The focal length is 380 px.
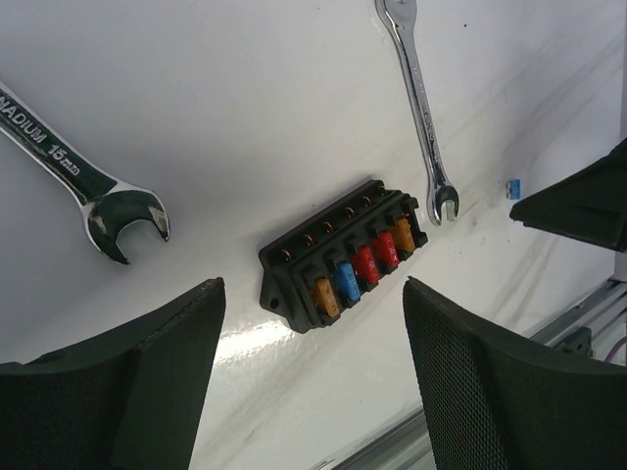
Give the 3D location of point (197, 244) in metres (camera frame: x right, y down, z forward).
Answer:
(-0.054, 0.003, 0.178)

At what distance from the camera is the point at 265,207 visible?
198mm

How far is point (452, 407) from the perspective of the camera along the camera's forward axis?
0.099 meters

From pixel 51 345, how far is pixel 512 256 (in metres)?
0.374

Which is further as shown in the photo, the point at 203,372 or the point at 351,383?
the point at 351,383

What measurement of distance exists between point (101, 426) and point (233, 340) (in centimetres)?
12.6

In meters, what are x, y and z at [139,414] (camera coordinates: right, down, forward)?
(-0.037, 0.038, 0.081)

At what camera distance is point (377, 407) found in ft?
0.872

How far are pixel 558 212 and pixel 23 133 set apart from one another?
33.9 centimetres

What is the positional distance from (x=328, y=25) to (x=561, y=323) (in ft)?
1.522

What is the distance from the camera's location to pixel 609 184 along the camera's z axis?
276 mm

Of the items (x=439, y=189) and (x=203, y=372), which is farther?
(x=439, y=189)

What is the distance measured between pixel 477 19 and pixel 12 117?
32.4cm

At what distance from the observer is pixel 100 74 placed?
149 mm

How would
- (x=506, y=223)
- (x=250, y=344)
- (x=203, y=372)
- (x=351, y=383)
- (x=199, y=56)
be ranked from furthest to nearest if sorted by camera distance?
(x=506, y=223) → (x=351, y=383) → (x=250, y=344) → (x=199, y=56) → (x=203, y=372)

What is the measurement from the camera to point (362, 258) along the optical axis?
0.645 ft

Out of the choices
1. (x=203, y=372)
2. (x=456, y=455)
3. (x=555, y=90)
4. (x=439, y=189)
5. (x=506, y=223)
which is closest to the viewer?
(x=456, y=455)

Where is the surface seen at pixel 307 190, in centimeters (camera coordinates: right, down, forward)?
(-0.4, -2.6, 21.5)

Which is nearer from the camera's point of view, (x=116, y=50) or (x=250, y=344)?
(x=116, y=50)

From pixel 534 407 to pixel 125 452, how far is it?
0.079 m

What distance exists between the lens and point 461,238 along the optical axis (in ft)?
1.035

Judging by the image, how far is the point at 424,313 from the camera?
0.395 ft

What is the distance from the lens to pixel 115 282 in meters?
0.157
